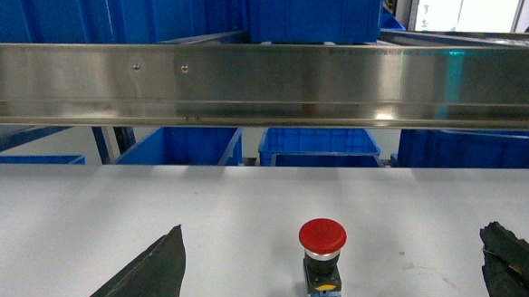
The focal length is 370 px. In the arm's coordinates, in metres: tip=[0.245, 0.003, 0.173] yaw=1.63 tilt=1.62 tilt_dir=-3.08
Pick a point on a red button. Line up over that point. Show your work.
Red button: pixel (323, 261)
Spot straight below the gripper: below the image
Error right in the image: about 0.012 m
Error up in the image: about 0.143 m
Image right, in the arm's axes = (cos(yaw), sin(yaw)) = (cos(1.63), sin(1.63)) = (-0.059, 0.998)
Image up, in the arm's axes = (-sin(yaw), cos(yaw)) = (-0.998, -0.059)
Move = error right * image right + error up * image up = 0.012 * (-0.059, 0.998) + 0.143 * (-0.998, -0.059) = (-0.143, 0.004) m
Goal = tip + move = (0.245, 0.003) + (-0.143, 0.004) = (0.102, 0.007) m
Distance to move = sqrt((-0.143)^2 + 0.004^2) = 0.143 m
Lined up already (within 0.02 m)? 0.143 >= 0.02, so no
